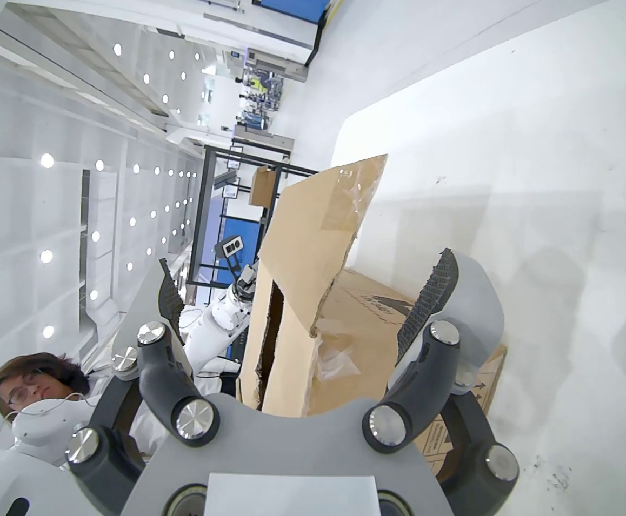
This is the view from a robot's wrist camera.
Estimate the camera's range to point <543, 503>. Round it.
16 centimetres
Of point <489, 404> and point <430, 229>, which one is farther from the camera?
point <430, 229>
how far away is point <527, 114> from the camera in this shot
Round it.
20 centimetres
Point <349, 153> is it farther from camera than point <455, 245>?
yes
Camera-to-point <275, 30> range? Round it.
315 centimetres
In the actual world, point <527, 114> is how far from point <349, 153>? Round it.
41 centimetres
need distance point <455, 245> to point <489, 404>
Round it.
14 centimetres
